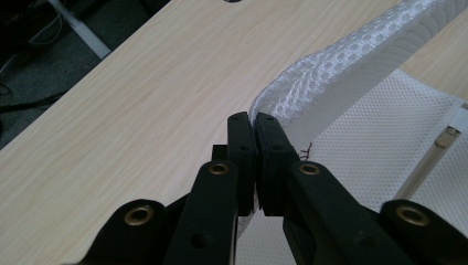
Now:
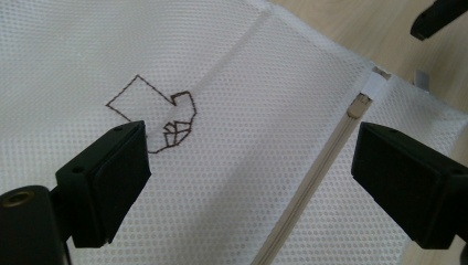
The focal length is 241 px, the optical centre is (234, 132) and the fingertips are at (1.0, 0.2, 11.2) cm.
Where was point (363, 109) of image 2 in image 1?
[451, 139]
